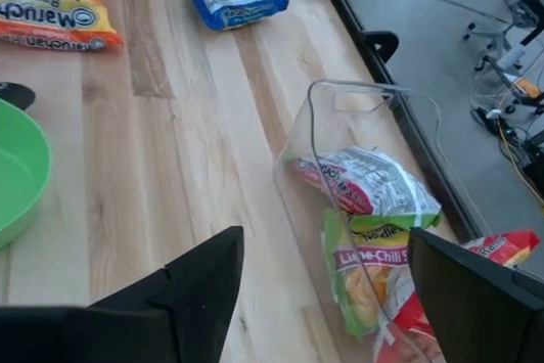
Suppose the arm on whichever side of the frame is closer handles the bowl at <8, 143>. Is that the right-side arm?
No.
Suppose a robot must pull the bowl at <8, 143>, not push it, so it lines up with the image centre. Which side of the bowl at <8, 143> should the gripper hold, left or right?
Right.
